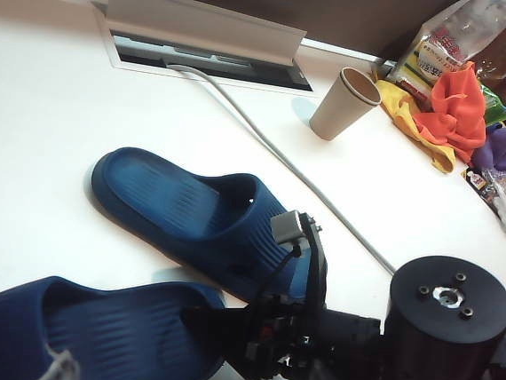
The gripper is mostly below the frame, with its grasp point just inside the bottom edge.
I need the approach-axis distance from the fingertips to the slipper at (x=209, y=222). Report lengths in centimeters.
~31.4 cm
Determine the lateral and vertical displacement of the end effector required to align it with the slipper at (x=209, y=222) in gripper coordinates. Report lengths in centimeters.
left by 1.6 cm; down by 14.1 cm
